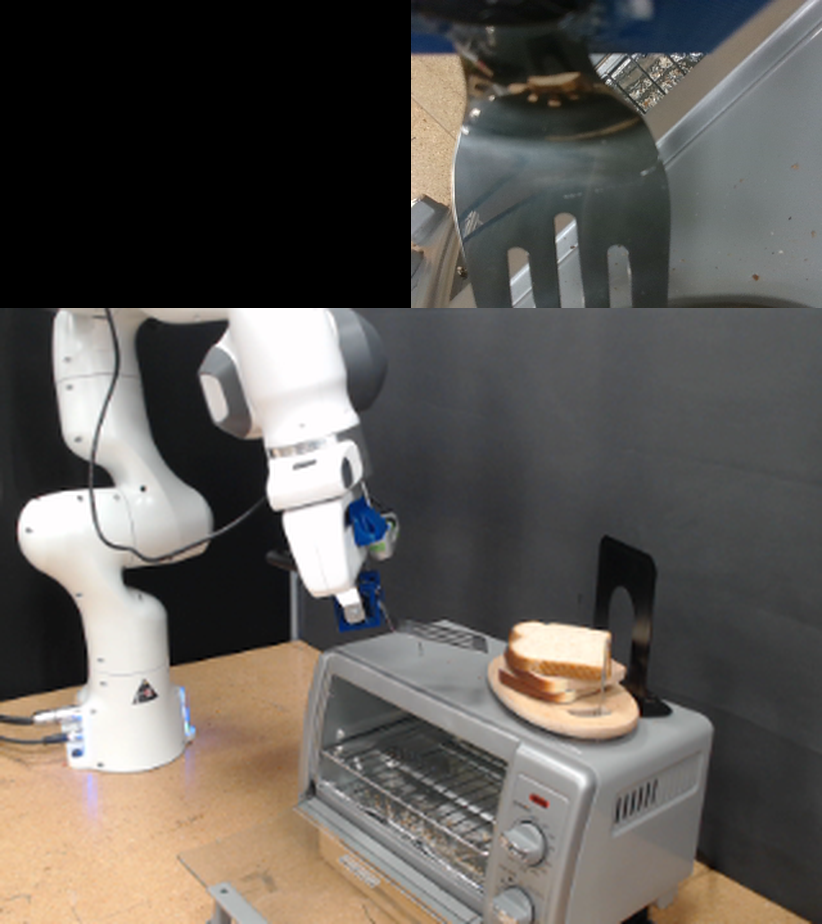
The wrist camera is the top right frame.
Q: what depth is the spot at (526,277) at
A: 0.165 m
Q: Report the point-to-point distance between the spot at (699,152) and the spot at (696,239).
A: 0.037 m
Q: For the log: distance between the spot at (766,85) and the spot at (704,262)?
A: 0.076 m
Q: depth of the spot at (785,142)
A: 0.154 m
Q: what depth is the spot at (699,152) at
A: 0.153 m
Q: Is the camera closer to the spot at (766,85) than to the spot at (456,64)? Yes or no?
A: Yes
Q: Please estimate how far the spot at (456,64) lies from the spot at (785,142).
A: 0.325 m
